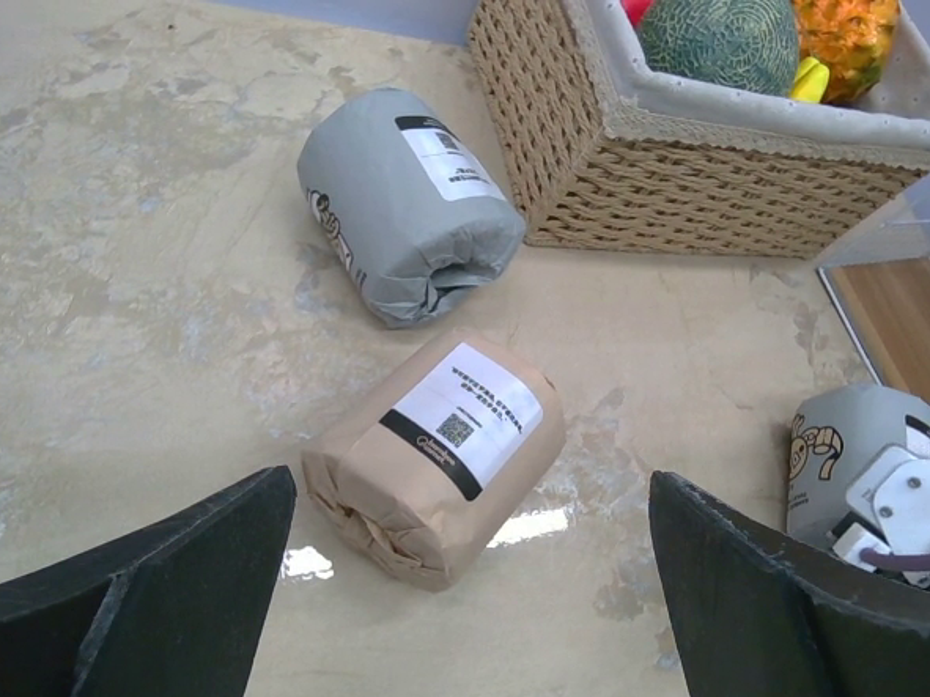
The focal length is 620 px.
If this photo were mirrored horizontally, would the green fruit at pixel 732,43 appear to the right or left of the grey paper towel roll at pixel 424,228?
Left

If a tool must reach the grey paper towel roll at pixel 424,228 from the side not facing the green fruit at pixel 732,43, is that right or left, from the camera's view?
Left

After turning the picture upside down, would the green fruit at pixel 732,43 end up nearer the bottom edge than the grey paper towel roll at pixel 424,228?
Yes

